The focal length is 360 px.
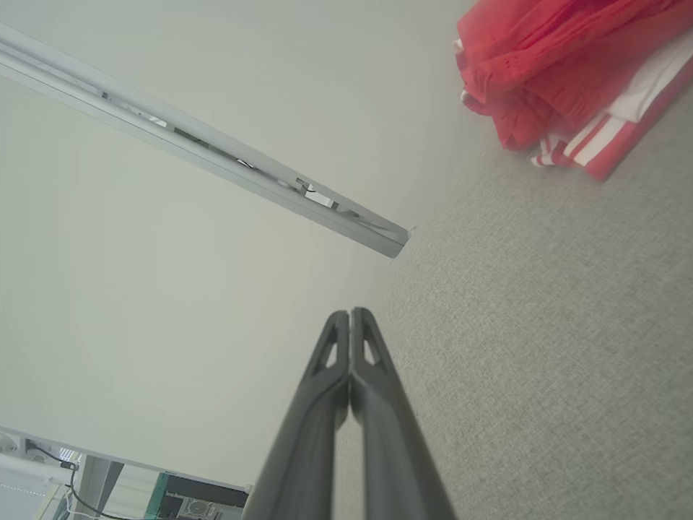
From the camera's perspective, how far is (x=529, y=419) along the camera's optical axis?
166 mm

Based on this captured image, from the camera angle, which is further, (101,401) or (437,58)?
(101,401)

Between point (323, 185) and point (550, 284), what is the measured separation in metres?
0.571

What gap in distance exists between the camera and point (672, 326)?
13.2cm

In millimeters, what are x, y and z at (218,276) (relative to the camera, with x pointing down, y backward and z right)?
(36, -771, -278)

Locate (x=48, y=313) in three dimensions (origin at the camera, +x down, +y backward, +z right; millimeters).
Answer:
(118, -766, -661)

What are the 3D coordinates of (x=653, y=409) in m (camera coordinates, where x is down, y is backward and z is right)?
(0.056, -0.125, 0.115)

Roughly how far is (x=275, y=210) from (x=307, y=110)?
19.6cm

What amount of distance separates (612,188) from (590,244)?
1.28 inches

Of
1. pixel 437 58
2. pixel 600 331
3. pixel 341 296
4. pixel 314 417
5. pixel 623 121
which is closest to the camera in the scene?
pixel 314 417

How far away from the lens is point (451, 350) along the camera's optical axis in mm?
239

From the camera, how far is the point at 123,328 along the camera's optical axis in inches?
31.41

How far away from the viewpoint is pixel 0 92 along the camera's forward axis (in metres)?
0.591

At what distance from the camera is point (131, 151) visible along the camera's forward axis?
25.94 inches

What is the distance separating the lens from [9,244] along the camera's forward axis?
2.298ft

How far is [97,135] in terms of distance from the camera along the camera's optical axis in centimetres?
64.1

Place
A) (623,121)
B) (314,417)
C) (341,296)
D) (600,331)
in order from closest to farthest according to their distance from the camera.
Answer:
1. (314,417)
2. (600,331)
3. (623,121)
4. (341,296)

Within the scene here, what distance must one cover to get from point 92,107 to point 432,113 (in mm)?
592

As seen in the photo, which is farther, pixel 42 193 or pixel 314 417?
pixel 42 193

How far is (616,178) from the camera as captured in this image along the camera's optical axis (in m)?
0.186

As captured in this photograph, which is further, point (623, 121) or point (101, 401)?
point (101, 401)

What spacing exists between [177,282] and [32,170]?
0.323 m

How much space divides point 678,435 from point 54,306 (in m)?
0.995
